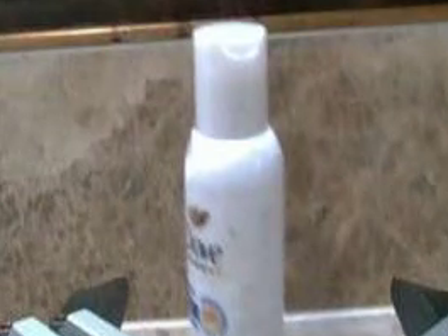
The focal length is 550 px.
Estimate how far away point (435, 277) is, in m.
0.30
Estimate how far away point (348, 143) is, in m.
0.29
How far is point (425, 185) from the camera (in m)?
0.30
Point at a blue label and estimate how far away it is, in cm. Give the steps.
Location: (209, 316)
Edges: (190, 307), (228, 326)
Size in the image = √((228 - 190)² + (326 - 307)²) = 42 px
Real size ≈ 1.6 cm
Depth = focal length · real size / size in the image = 550 · 1.6 / 42 = 21.0 cm
